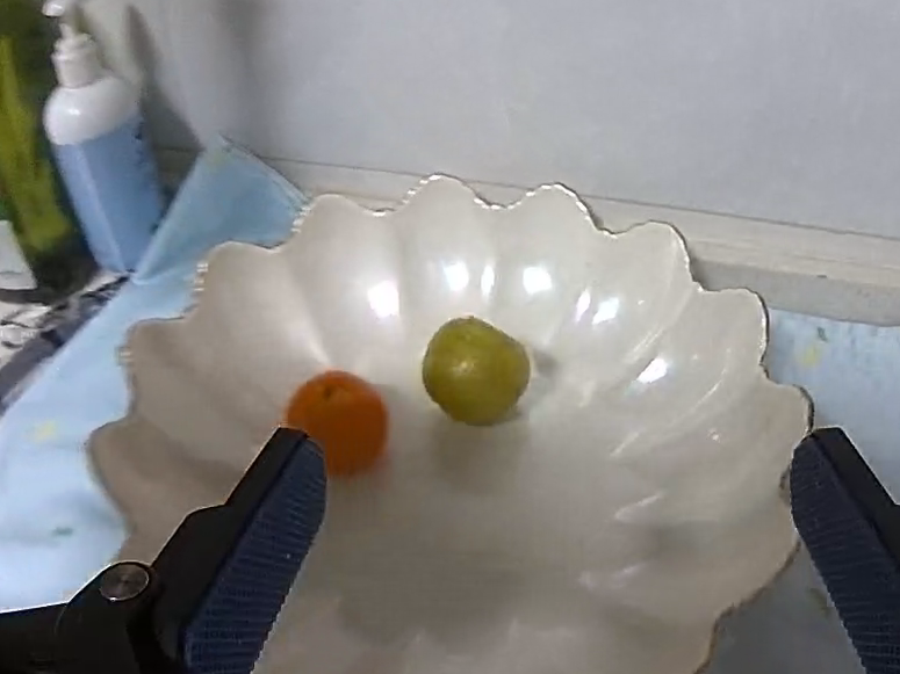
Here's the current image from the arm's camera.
The width of the round yellow-green fruit at pixel 474,371 is 0.05 meters.
